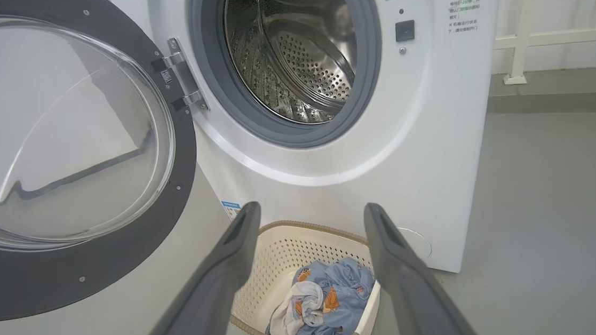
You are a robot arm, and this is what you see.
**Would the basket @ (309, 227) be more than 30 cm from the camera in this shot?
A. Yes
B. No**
A.

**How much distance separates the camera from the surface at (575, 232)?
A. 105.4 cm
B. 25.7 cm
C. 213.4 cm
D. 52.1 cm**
D.

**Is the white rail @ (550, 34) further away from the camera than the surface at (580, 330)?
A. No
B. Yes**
B.

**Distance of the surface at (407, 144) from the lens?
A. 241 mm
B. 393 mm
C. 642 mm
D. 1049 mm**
B.

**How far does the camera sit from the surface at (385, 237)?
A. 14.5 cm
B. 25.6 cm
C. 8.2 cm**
C.

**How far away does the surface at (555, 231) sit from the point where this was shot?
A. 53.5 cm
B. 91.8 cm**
A.

